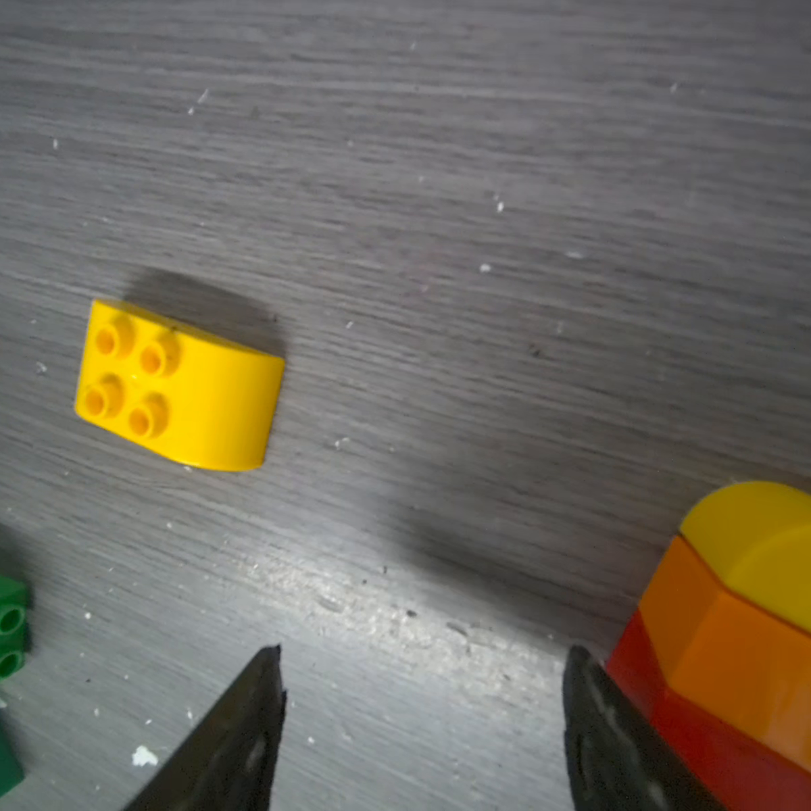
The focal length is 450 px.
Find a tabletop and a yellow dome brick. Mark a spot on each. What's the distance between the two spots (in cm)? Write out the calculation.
Tabletop: pixel (577, 176), depth ≈ 10.8 cm
Yellow dome brick: pixel (176, 386), depth ≈ 12.0 cm
Offset across the image ≈ 11.2 cm
Depth offset = 12.0 - 10.8 = 1.2 cm
Distance = √(offset across the image² + depth offset²) = √(11.2² + 1.2²) = 11.3 cm
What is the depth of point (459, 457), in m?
0.120
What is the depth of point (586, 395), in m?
0.110
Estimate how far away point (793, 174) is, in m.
0.096
